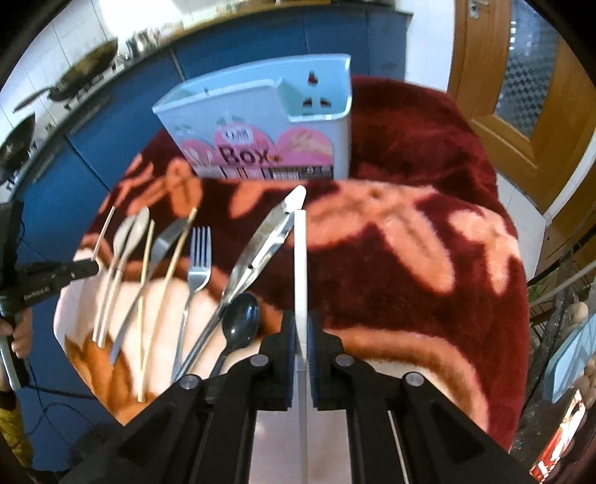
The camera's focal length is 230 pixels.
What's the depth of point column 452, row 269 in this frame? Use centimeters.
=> About 14.6 cm from the camera.
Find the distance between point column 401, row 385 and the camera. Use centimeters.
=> About 6.4 cm from the camera.
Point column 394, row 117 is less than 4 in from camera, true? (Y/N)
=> N.
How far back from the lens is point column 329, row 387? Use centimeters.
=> I'd say 7.0 cm.
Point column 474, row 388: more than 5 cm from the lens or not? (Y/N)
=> Y.
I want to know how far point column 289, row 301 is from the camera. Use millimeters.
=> It's roughly 157 mm from the lens.
